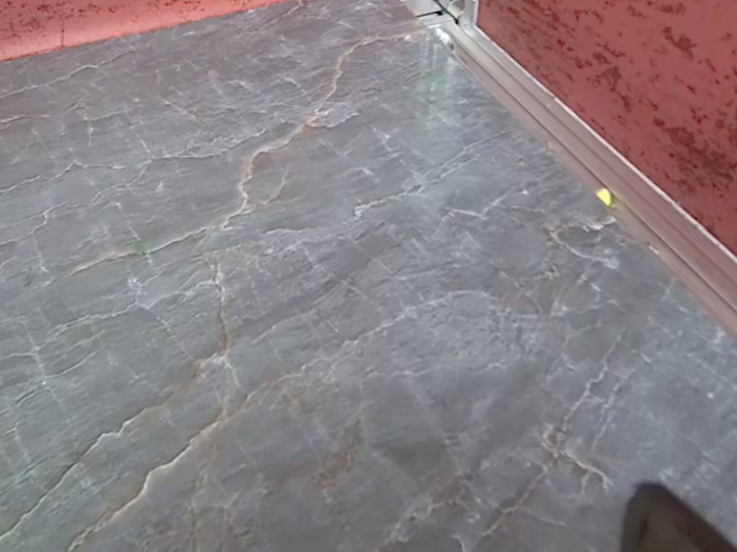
Input: whats closer to the camera the spot at 183,407 or the spot at 156,112
A. the spot at 156,112 B. the spot at 183,407
Output: B
Input: What depth does the camera see the spot at 4,135 at?
A. 343 millimeters B. 165 millimeters
Output: A
Input: The spot at 327,34 to the spot at 181,414, how far?
A. 90 millimeters B. 149 millimeters C. 249 millimeters
Output: C
Input: The spot at 319,160 — depth?
A. 482 millimeters B. 335 millimeters
Output: B
Input: Which is the more faraway one, the spot at 327,34 or the spot at 543,350?
A. the spot at 327,34 B. the spot at 543,350
Output: A
Input: How far is the spot at 181,414 from me, looking through this camera?
A. 245 millimeters B. 721 millimeters C. 421 millimeters
Output: A
